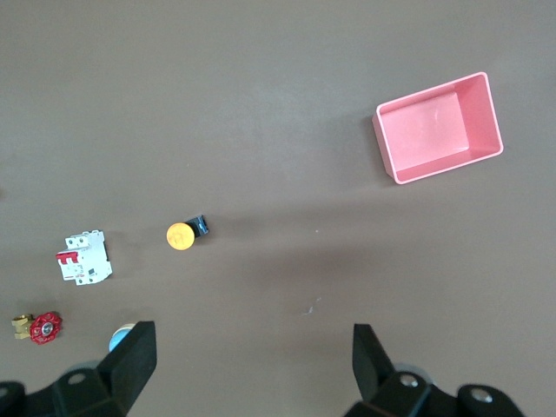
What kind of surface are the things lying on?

They are lying on a plain, smooth grey surface.

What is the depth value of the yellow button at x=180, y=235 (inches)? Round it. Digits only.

18

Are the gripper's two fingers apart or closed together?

Apart, so it's open

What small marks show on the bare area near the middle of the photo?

A few pale specks

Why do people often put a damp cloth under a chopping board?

It stops the board from sliding around while they cut.

